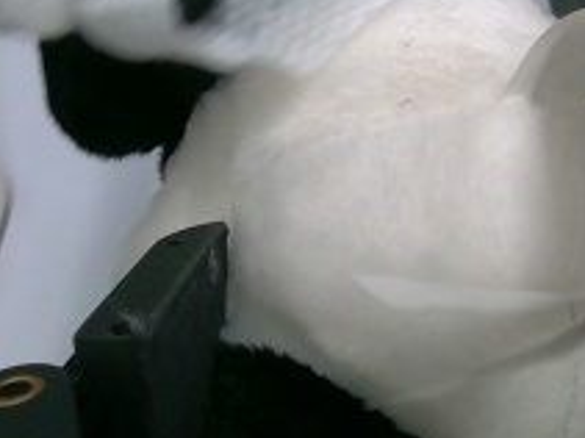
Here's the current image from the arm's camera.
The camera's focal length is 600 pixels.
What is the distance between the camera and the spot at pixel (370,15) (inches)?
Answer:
approximately 4.4 inches
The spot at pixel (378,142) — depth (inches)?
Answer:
approximately 3.5 inches
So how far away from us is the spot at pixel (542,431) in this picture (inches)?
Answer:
approximately 3.2 inches
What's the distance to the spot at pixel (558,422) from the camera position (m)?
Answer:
approximately 0.082 meters
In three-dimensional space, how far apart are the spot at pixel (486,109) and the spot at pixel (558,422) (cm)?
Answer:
approximately 4.6 centimeters
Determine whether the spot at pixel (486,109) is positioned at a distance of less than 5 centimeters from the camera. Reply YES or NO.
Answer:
NO
